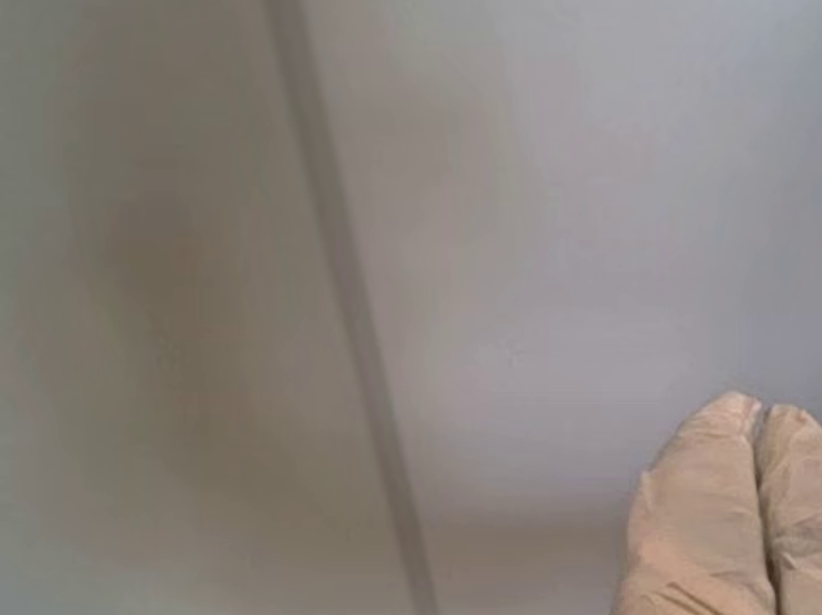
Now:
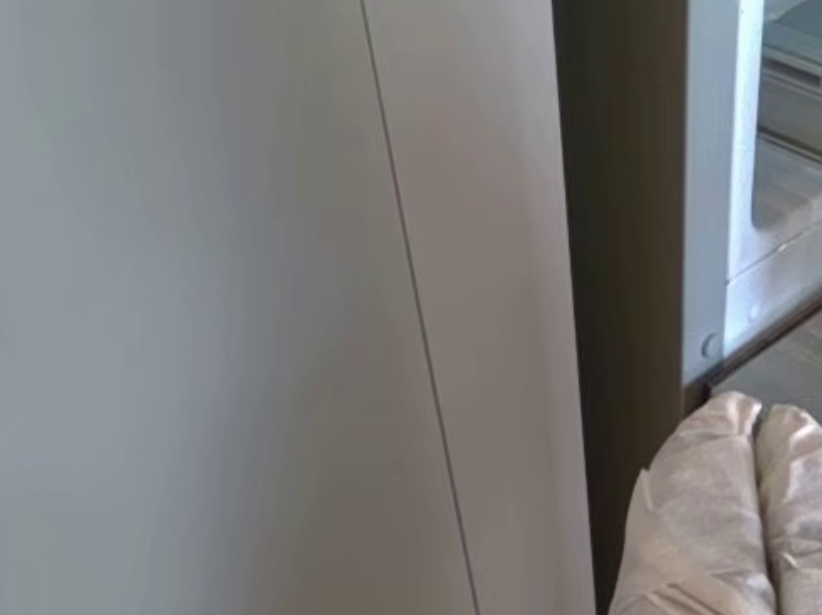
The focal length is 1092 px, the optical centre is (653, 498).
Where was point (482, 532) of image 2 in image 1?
out of view
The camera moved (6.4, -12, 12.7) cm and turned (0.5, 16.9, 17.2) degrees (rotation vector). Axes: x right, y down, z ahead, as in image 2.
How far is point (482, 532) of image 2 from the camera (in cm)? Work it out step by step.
Same point in image 1: out of view, so can't triangulate
Depth ~ 39.7 cm
